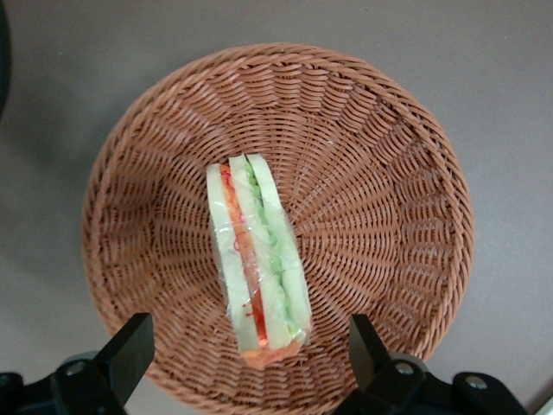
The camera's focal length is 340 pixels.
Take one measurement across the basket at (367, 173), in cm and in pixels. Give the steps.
True span ≈ 29.0 cm
Edge pixels: (83, 229), (473, 229)
Span in the image = 473 - 83 = 390 px
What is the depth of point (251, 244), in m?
0.217
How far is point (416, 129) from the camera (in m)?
0.236
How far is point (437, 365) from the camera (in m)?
0.321
